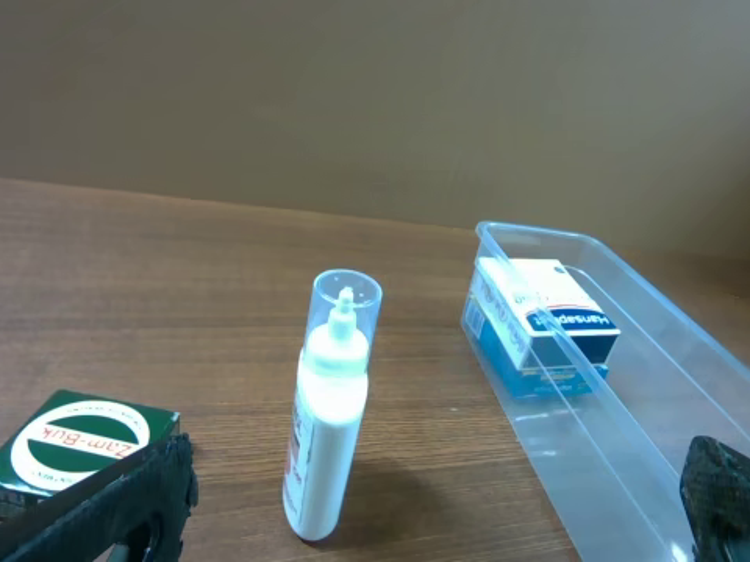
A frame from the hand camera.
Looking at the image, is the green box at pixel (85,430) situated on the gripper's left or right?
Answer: Should be left.
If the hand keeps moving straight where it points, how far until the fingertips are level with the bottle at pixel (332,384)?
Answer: 103 millimetres forward.
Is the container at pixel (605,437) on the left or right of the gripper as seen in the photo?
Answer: For the container at pixel (605,437), it's right.
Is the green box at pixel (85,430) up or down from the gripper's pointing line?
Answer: In the gripper's own frame, pointing straight at the green box at pixel (85,430) requires the gripper to move down.
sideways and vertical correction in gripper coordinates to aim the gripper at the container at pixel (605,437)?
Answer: It's 88 millimetres right and 122 millimetres down in the gripper's frame.
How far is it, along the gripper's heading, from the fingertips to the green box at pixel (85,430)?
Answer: Looks like 123 millimetres.
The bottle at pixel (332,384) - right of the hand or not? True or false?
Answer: false
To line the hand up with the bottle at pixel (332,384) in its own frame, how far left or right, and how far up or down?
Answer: Aligning the claw with the bottle at pixel (332,384) in the gripper's frame takes 46 millimetres left and 61 millimetres down.
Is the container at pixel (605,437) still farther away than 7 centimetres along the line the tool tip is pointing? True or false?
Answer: true
